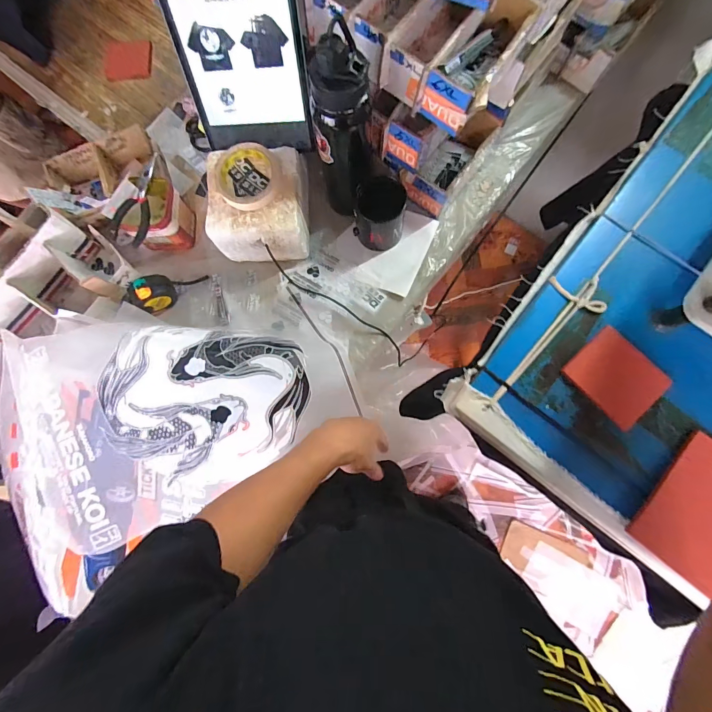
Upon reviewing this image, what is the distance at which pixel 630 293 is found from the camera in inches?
17.30

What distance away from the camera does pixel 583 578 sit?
3.954 feet

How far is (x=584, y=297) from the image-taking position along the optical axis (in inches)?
16.93

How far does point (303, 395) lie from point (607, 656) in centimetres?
136.3

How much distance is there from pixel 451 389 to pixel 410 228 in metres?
0.33

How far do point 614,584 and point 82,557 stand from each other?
1.44m

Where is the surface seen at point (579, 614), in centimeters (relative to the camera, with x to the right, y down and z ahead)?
(71.8, 82.7, 119.0)

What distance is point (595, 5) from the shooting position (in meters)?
0.57

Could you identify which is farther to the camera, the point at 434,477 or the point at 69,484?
the point at 434,477

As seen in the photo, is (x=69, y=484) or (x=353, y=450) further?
(x=69, y=484)

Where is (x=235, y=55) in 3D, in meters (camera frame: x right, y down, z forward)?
(-0.156, -0.389, 0.480)

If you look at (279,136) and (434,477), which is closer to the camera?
(279,136)

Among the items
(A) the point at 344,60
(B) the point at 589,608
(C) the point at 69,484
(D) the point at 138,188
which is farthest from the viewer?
(B) the point at 589,608

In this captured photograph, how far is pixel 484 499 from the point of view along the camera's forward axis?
49.24 inches

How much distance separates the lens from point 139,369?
0.54 m

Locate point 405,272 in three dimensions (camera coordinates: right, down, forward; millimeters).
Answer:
(84, -142, 632)

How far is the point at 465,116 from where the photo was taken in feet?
1.53

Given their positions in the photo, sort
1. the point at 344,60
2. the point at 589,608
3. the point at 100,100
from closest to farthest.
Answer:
the point at 344,60 < the point at 100,100 < the point at 589,608

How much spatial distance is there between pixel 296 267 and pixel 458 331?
2.791 ft

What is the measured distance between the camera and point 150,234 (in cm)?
58.8

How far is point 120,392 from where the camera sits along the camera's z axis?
527 millimetres

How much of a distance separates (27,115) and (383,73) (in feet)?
3.22

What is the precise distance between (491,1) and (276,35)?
0.845 feet
